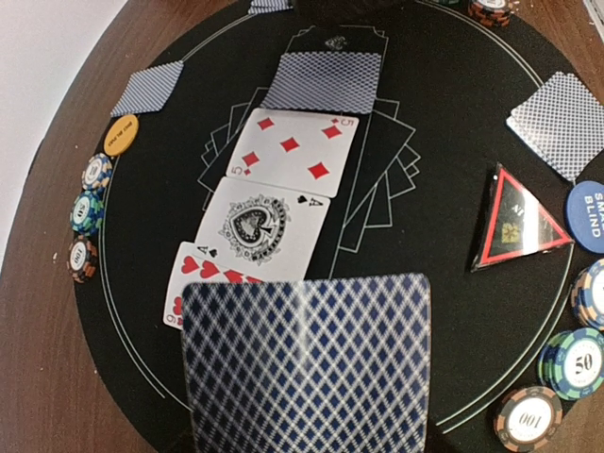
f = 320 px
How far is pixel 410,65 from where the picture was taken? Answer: The depth is 210 millimetres.
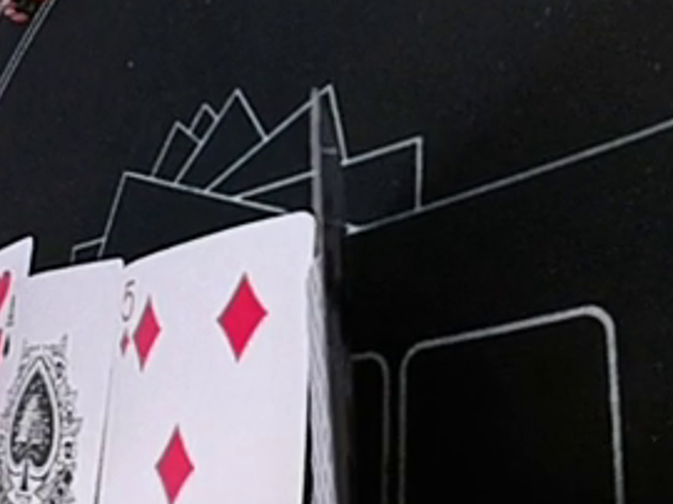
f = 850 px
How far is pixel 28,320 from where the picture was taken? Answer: The depth is 208 millimetres.
